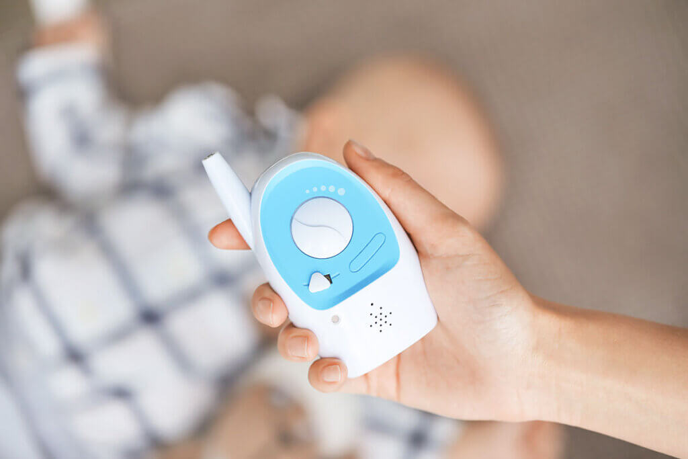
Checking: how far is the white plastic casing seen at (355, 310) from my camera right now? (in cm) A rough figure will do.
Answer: ~34 centimeters
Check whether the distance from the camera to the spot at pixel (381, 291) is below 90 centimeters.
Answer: Yes
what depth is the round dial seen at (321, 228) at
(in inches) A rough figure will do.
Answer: ~14 inches
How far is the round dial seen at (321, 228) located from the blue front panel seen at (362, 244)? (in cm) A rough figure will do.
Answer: ~2 centimeters
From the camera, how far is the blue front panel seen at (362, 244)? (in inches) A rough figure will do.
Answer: ~14 inches
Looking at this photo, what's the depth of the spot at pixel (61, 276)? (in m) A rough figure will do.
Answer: ~0.52 meters
